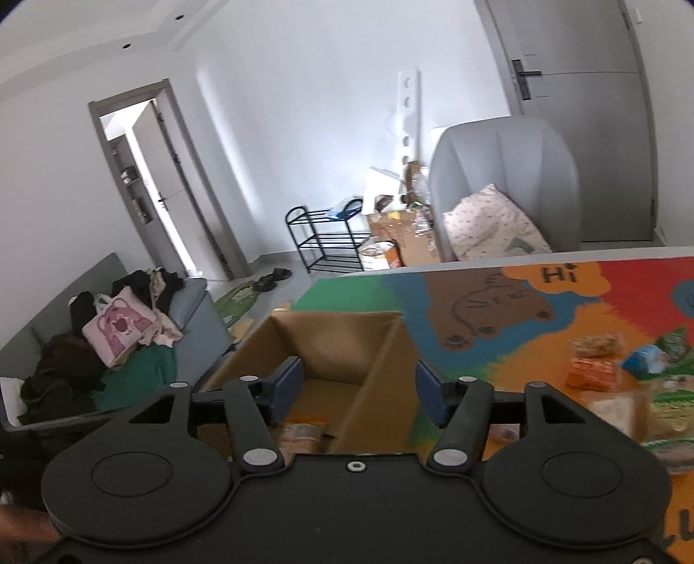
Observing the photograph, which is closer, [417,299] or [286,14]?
[417,299]

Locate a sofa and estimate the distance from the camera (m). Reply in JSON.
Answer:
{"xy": [199, 340], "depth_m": 1.543}

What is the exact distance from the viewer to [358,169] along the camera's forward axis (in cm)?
206.9

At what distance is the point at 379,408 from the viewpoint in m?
0.216

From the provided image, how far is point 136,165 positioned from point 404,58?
3243mm

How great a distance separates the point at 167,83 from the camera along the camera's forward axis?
2073 mm

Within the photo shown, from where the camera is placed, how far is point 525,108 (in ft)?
4.524

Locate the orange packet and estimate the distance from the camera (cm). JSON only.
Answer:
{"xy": [304, 431], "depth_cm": 27.4}

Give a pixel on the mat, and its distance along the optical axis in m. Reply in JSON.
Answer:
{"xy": [477, 303], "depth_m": 0.407}

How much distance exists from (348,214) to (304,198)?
2.107 ft

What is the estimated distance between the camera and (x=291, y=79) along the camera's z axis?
1869 mm

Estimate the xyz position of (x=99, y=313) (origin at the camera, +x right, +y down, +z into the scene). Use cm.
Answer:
(-138.0, 14.6, 133.3)

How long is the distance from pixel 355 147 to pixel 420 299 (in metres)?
1.781

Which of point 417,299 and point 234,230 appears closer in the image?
point 417,299

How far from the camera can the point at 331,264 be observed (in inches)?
97.46

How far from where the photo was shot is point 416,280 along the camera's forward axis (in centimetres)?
51.1

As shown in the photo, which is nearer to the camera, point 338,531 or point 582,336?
point 338,531

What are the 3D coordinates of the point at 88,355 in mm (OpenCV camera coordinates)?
(-1372, 350, 1210)

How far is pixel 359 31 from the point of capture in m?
1.504

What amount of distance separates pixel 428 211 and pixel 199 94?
2237mm

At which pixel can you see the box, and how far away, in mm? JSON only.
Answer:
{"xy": [330, 342], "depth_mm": 326}
